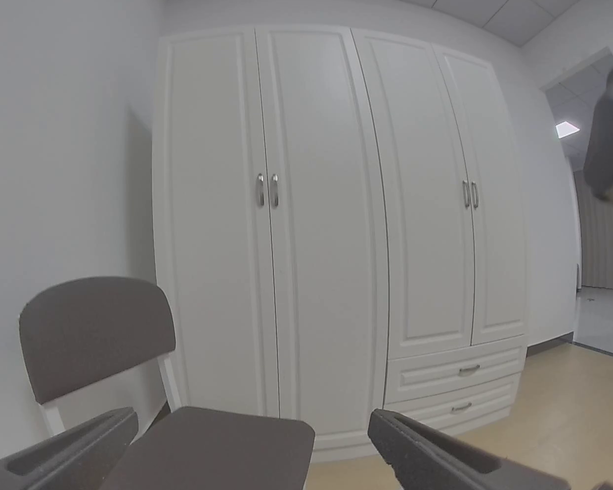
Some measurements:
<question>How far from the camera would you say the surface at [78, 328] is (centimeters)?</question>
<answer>That's 32.2 centimeters.</answer>
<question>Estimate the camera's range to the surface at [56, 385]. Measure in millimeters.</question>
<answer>I'd say 247 millimeters.</answer>
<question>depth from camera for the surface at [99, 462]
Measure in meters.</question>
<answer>It's roughly 0.043 meters from the lens.</answer>
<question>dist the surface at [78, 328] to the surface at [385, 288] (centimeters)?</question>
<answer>Around 88.3 centimeters.</answer>
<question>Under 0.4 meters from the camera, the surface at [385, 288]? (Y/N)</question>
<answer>N</answer>
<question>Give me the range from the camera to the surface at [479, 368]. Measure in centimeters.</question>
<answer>Roughly 95.0 centimeters from the viewpoint.</answer>
